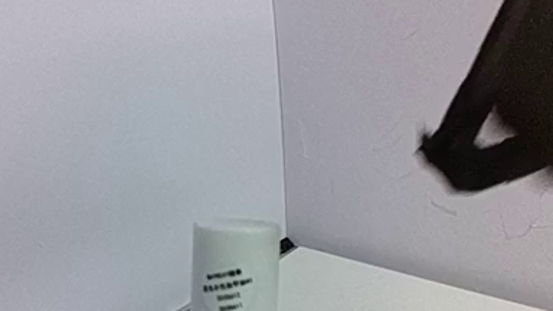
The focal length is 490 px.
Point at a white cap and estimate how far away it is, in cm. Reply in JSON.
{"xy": [236, 251], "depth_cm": 7.7}
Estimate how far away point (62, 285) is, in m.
0.583
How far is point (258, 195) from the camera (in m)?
0.850
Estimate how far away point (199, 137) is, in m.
0.718
